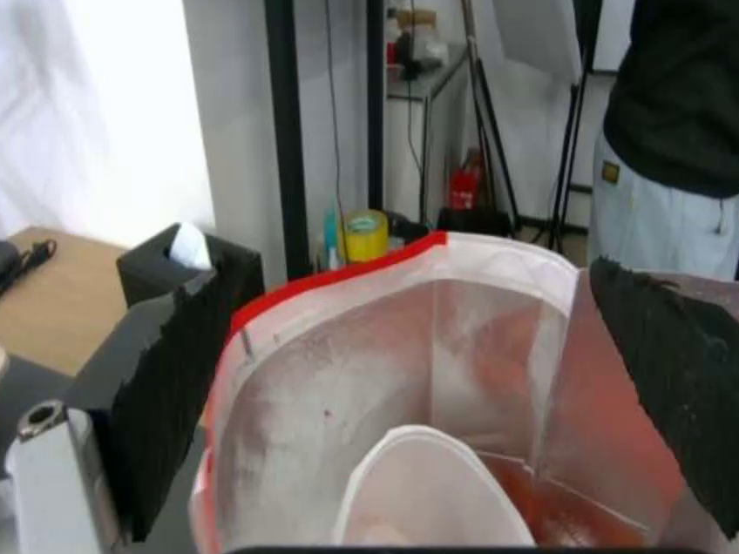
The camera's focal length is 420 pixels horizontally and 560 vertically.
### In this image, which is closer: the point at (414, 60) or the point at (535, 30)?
point at (535, 30)

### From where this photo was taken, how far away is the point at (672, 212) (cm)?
82.0

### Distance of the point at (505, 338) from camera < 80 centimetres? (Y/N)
Y.

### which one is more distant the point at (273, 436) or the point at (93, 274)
point at (93, 274)

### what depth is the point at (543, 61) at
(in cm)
154.9

